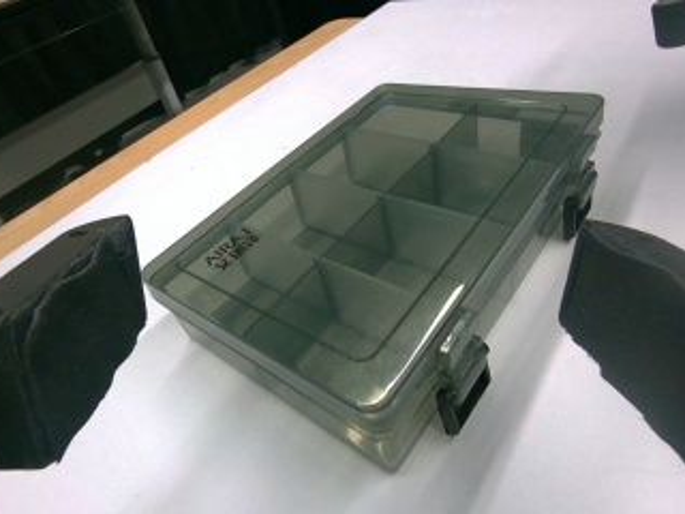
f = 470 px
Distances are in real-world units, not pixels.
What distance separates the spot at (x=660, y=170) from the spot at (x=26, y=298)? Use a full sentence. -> distance from the spot at (x=660, y=170) to the spot at (x=26, y=298) is roughly 11.9 inches
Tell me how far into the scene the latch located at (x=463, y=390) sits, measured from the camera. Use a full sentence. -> The latch located at (x=463, y=390) is at a depth of 6.3 inches.
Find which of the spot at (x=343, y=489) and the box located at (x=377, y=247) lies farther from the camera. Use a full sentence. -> Of the two, the spot at (x=343, y=489) and the box located at (x=377, y=247), the farther is the box located at (x=377, y=247).
